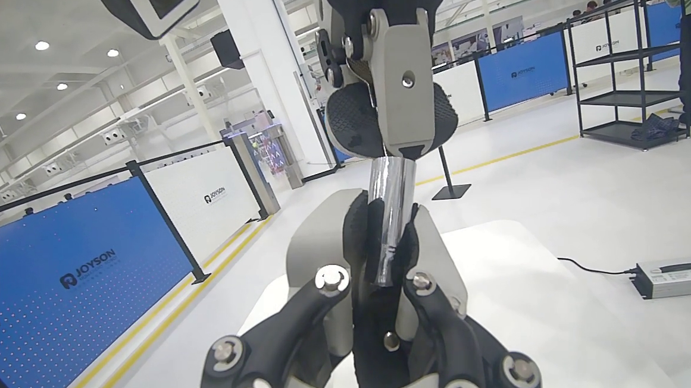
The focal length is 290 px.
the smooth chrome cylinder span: 0.05 m.
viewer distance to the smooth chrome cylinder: 0.11 m.
